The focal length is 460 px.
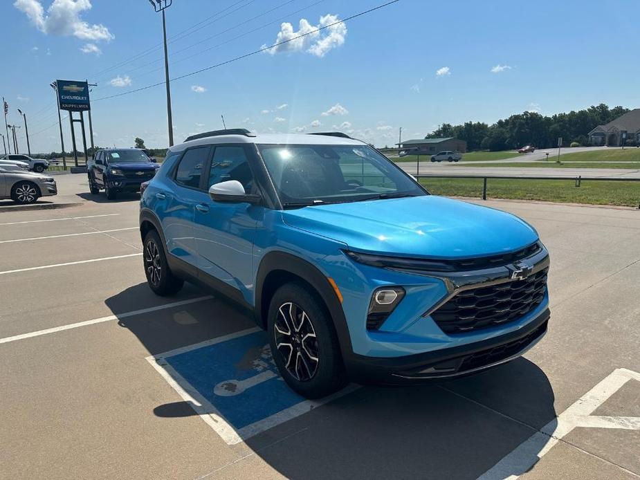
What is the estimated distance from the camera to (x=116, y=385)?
3.45 meters

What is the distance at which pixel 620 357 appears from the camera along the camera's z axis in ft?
12.6

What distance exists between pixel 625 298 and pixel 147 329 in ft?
17.1

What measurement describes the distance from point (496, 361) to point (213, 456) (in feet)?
5.81

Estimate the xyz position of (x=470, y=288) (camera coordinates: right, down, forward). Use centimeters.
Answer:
(85, 28, 262)

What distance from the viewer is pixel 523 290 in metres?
2.96

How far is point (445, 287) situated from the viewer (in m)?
2.57

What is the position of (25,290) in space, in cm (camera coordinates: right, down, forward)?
(-378, 64, 595)

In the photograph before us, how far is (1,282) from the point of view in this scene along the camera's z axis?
20.8ft

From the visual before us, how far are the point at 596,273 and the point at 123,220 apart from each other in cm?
1076

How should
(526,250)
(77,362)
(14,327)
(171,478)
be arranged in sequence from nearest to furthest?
1. (171,478)
2. (526,250)
3. (77,362)
4. (14,327)

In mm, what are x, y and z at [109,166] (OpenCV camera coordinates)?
(-7765, -2720, 17141)

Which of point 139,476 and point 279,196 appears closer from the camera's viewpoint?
point 139,476

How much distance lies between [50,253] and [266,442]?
7029 mm

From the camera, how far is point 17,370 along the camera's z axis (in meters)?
3.72

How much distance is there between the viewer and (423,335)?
8.48 ft

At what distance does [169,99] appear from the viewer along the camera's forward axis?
1148 inches

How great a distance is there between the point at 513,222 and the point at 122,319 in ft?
12.8

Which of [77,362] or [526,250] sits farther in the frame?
[77,362]

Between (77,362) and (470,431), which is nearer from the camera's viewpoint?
(470,431)

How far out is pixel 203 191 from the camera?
14.2 ft

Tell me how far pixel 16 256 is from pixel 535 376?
26.9 ft

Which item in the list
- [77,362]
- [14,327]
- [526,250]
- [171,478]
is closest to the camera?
[171,478]
